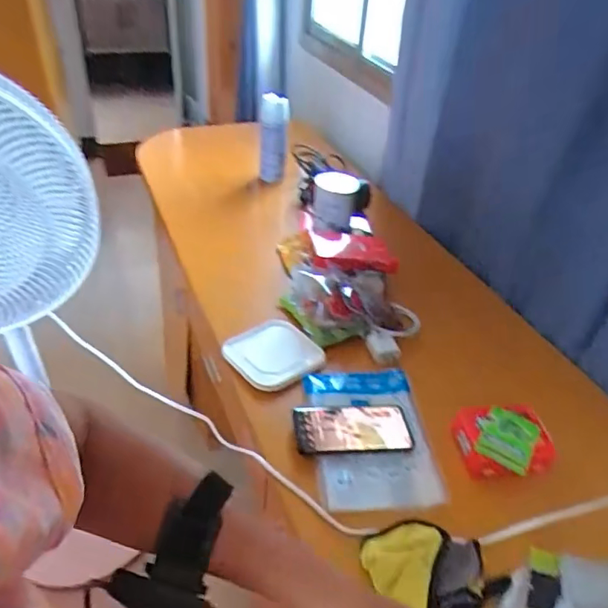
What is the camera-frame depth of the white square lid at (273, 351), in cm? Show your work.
Opposite edges: (238, 373), (306, 334)
True size parallel to the image plane ≈ 12.3 cm
Size in pixels = √((306 - 238)² + (373 - 334)²) = 78 px
Focal length ≈ 510 px
Depth = focal length × true size / size in pixels = 510 × 12.3 / 78 = 80.4 cm
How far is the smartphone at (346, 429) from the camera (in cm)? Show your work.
Opposite edges: (293, 431), (409, 429)
True size parallel to the image plane ≈ 15.7 cm
Size in pixels = √((409 - 293)² + (431 - 429)²) = 116 px
Depth = focal length × true size / size in pixels = 510 × 15.7 / 116 = 69.0 cm
